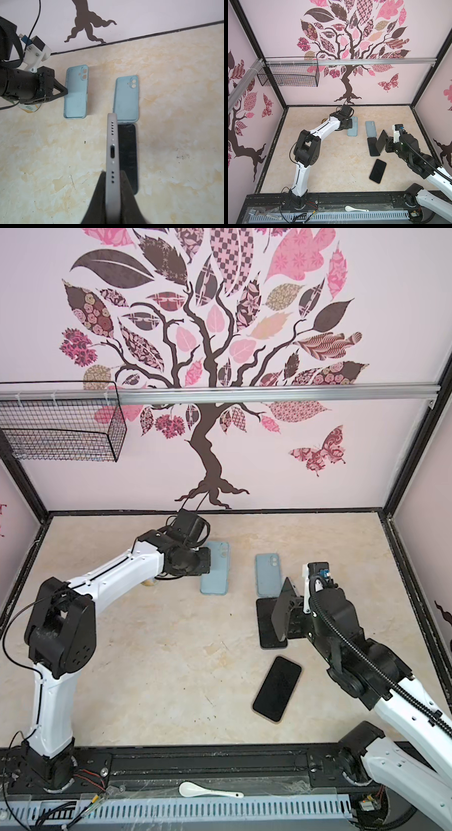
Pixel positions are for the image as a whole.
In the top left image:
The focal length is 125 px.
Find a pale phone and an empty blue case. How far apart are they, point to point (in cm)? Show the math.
Pale phone: at (112, 136), depth: about 9.3 cm
Empty blue case: at (76, 97), depth: about 36.4 cm
Difference in the image plane: about 11.8 cm
Depth difference = 36.4 - 9.3 = 27.1 cm
Straight-line distance = sqrt(difference in the image plane^2 + depth difference^2) = sqrt(11.8^2 + 27.1^2) = 29.6 cm
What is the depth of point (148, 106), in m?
0.35
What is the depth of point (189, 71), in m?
0.37
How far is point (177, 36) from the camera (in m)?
0.45
